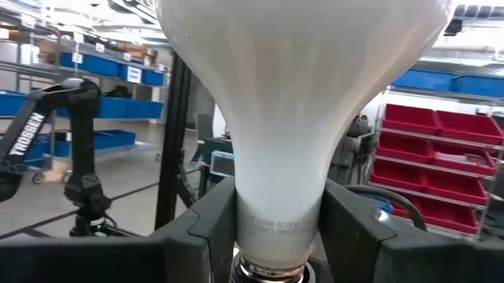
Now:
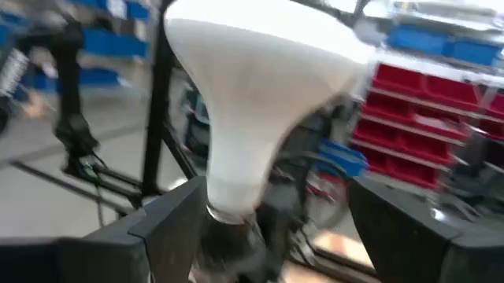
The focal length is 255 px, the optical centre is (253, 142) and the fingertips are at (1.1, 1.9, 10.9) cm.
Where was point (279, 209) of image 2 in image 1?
[322, 263]
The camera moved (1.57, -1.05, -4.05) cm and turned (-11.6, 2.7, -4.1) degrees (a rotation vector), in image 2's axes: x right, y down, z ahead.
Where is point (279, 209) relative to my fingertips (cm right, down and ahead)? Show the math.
In image 1: (322, 263)
Lens distortion: small
Corrected for the turn = (322, 263) rotated by (11.6, -2.7, 4.1) degrees = (299, 207)
Parallax in x = 299 - 279 = 20 px
Pixels from centre = 299 - 253 = 46 px
Depth = (focal length * move right - pixels from centre * move ahead) / parallax = (255 * 1.57 - 46 * (-4.05)) / 20 = (400.35 - (-186.3)) / 20 = 586.65 / 20 = 29.3 cm
Right of the camera = (x - centre x) * depth / focal length = (279 - 253) * 29.3 / 255 = 3.0 cm
Down from the camera = (y - centre y) * depth / focal length = (209 - 142) * 29.3 / 255 = 7.7 cm
Offset = (right, down, depth) - fingertips = (3.0, 7.7, 29.3) - (1.1, 1.9, 10.9) = (1.9, 5.8, 18.4) cm
Would the fingertips close on that exact spot? no
